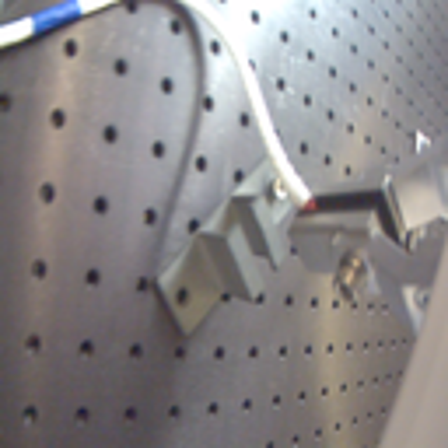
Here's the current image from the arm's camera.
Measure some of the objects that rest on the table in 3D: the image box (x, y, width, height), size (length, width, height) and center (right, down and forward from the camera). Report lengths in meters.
gray metal bracket: [158, 161, 136, 175]; [0.088, 0.037, 0.029]; [0.010, 0.009, 0.189] m

